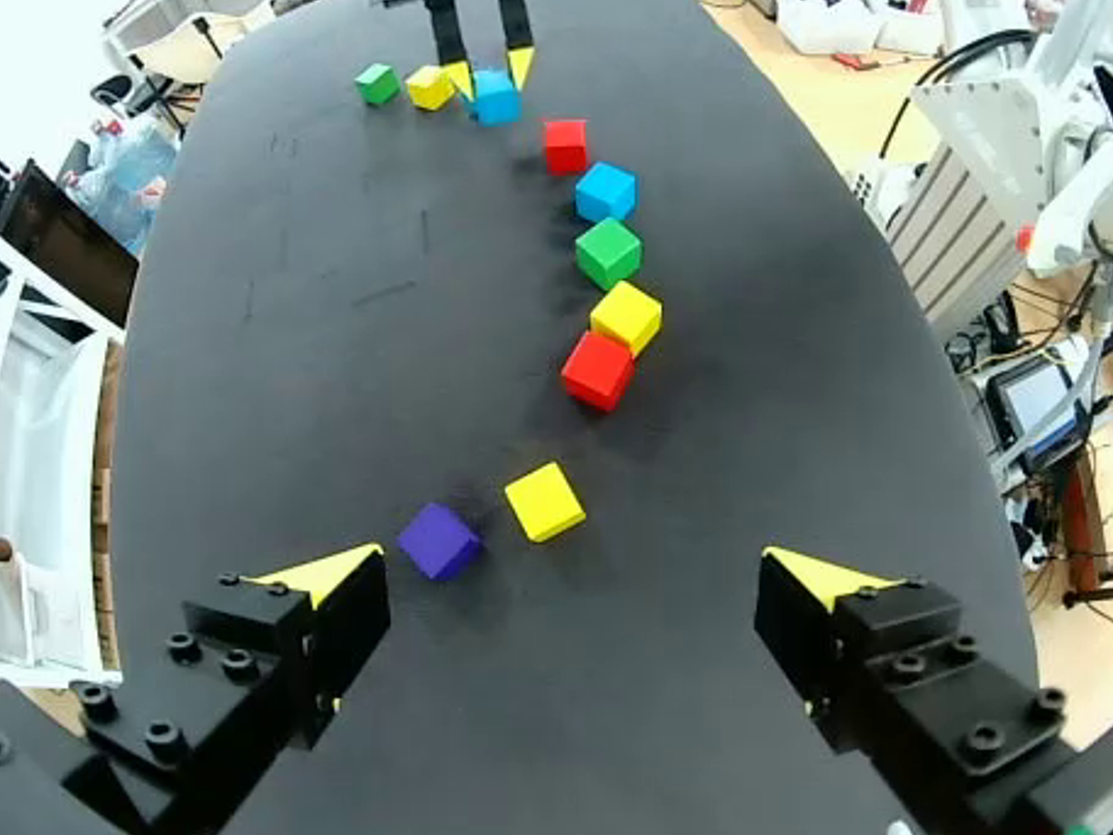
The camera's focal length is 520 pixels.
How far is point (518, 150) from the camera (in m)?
0.40
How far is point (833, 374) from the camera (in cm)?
29.5
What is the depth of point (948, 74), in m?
0.42
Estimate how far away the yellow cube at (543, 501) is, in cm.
27.1
